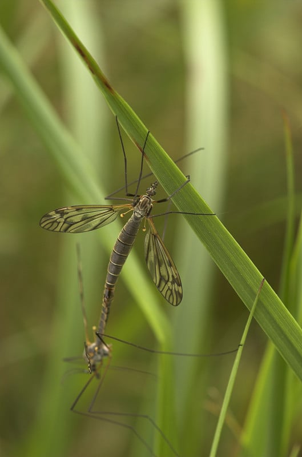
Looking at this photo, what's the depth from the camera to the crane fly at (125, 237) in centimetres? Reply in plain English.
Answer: The depth of the crane fly at (125, 237) is 10.3 cm.
